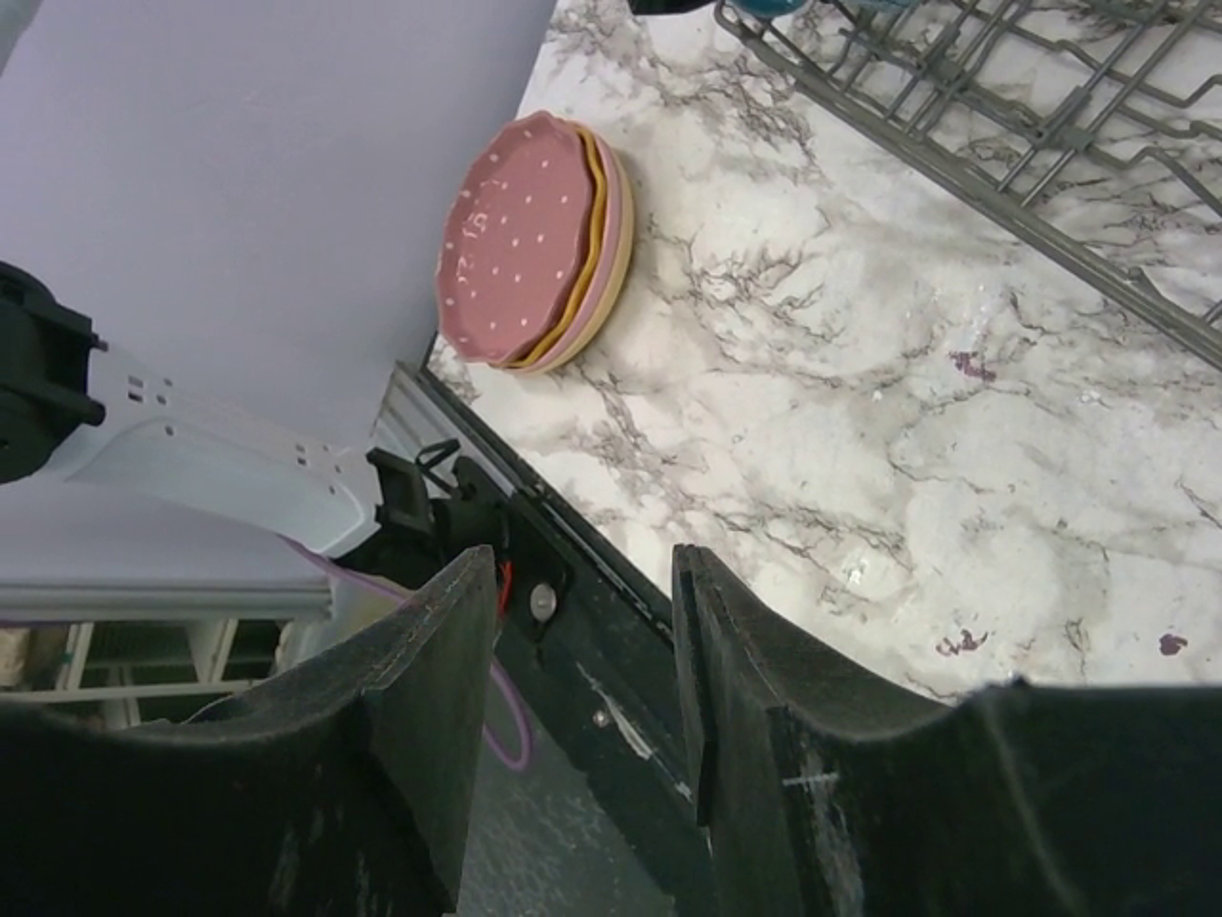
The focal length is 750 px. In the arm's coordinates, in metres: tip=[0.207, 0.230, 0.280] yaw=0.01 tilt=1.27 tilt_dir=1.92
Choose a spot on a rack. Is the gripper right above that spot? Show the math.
Rack: pixel (1062, 115)
Going straight down, the gripper lands at: (1051, 605)
Offset right in the image ~ 0.042 m
Offset up in the image ~ 0.219 m
Image right, in the arm's axes = (cos(yaw), sin(yaw)) = (cos(0.01), sin(0.01)) = (1.000, 0.010)
Image up, in the arm's axes = (-sin(yaw), cos(yaw)) = (-0.010, 1.000)
Move = offset right * image right + offset up * image up = 0.042 * (1.000, 0.010) + 0.219 * (-0.010, 1.000) = (0.040, 0.219) m
New position = tip + move = (0.207, 0.230) + (0.040, 0.219) = (0.247, 0.449) m
Length of the move = sqrt(0.040**2 + 0.219**2) = 0.223 m
Lined up (within 0.02 m)? 0.223 >= 0.02, so no
